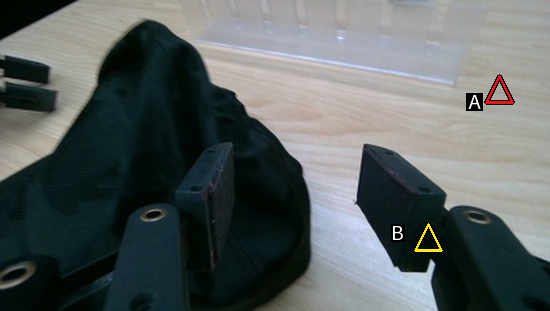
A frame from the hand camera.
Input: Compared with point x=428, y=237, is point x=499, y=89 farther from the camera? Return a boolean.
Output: true
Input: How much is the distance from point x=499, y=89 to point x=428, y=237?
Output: 232mm
